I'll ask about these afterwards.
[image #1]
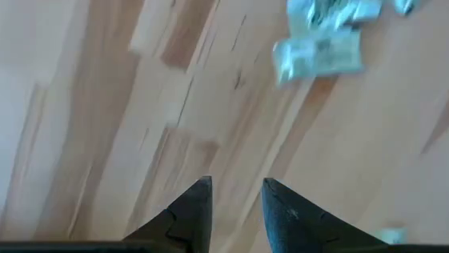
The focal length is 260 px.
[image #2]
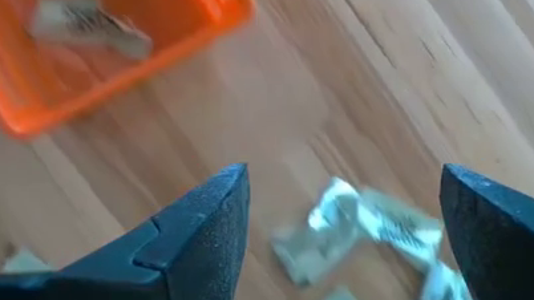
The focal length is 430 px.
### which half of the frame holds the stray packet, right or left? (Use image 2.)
left

